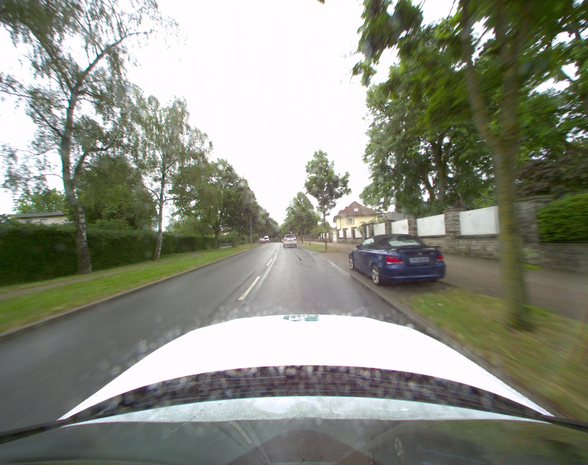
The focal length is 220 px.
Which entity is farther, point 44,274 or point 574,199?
point 44,274

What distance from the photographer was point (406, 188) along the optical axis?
74.8 ft

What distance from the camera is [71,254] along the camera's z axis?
12781 millimetres

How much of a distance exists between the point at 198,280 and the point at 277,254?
9.55 metres

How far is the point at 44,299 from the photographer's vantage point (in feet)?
16.3

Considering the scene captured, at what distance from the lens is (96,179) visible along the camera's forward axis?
37.0ft

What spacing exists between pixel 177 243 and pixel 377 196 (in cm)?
2337

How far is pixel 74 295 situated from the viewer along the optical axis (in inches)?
211

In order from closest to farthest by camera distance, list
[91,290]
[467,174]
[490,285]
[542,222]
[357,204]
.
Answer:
[490,285] < [91,290] < [542,222] < [467,174] < [357,204]

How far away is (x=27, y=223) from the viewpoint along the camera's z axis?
1289 centimetres

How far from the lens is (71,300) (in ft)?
16.5

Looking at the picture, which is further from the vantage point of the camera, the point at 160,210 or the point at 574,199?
the point at 160,210

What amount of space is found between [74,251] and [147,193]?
511cm

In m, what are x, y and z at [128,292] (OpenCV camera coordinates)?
(-4.56, 1.63, 5.91)

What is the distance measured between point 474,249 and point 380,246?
584 centimetres

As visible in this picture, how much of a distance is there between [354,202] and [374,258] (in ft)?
193

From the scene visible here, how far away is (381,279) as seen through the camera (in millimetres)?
5964

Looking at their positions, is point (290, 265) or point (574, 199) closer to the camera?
point (574, 199)

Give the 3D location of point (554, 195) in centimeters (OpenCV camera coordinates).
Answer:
(881, -120, 755)

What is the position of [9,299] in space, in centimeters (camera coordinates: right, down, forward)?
(-709, 165, 540)

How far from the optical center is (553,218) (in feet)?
20.8

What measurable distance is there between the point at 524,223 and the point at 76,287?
46.2 feet

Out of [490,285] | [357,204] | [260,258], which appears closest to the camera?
[490,285]
